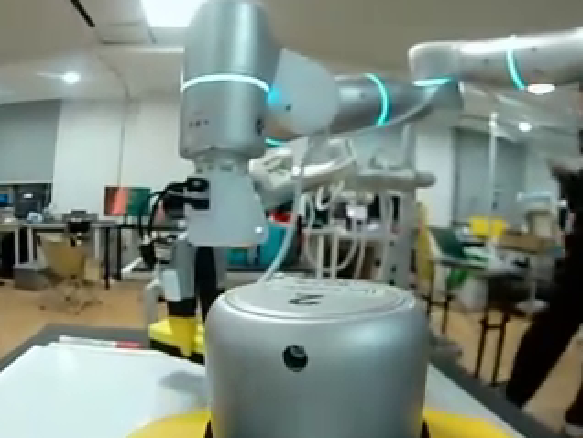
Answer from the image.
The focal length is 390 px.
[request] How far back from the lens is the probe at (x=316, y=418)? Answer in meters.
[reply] 0.07m
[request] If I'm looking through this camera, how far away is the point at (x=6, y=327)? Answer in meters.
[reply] 2.49m
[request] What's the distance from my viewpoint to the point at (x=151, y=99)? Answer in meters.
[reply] 4.71m
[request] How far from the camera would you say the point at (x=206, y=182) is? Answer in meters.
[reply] 0.39m
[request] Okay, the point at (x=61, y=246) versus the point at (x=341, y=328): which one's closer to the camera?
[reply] The point at (x=341, y=328)
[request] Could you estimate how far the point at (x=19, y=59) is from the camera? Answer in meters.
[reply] 3.31m
